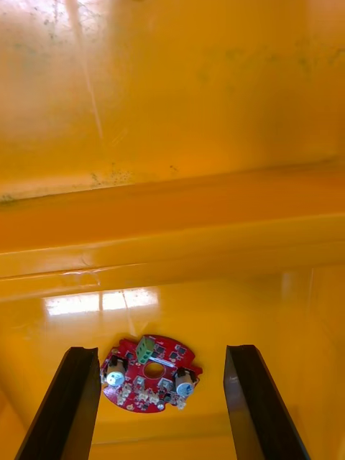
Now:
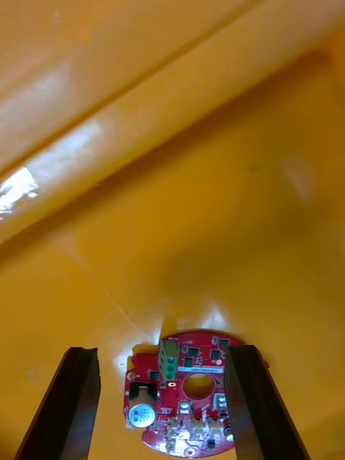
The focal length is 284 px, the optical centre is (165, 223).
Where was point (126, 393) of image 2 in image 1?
[106, 360]
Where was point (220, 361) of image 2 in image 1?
[174, 360]
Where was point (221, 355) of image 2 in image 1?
[176, 357]
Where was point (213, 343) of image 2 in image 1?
[175, 348]
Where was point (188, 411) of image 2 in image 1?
[141, 383]
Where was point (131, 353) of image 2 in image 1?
[119, 337]
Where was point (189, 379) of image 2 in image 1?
[149, 364]
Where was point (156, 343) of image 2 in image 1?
[139, 336]
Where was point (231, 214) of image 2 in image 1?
[222, 281]
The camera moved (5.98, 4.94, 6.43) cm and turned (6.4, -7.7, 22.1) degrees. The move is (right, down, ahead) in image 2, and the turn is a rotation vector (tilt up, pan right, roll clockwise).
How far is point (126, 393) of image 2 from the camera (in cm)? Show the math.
Same point in image 1: (106, 360)
Lens distortion: small
With the camera's turn undone = (106, 360) rotated by (-6.4, 7.7, -22.1) degrees = (207, 406)
Shift in x = 207 - 126 = 81 px
Pixels from centre = 207 - 165 = 42 px
Depth = (focal length · move right - pixels from centre · move ahead) / shift = (284 · 5.98 - 42 · 6.43) / 81 = (1698.32 - 270.06) / 81 = 1428.26 / 81 = 17.6 cm
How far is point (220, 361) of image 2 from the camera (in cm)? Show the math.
Same point in image 1: (174, 360)
Lens distortion: small
With the camera's turn undone = (174, 360) rotated by (-6.4, 7.7, -22.1) degrees = (276, 382)
Shift in x = 276 - 220 = 56 px
Pixels from centre = 276 - 165 = 111 px
Depth = (focal length · move right - pixels from centre · move ahead) / shift = (284 · 5.98 - 111 · 6.43) / 56 = (1698.32 - 713.73) / 56 = 984.59 / 56 = 17.6 cm
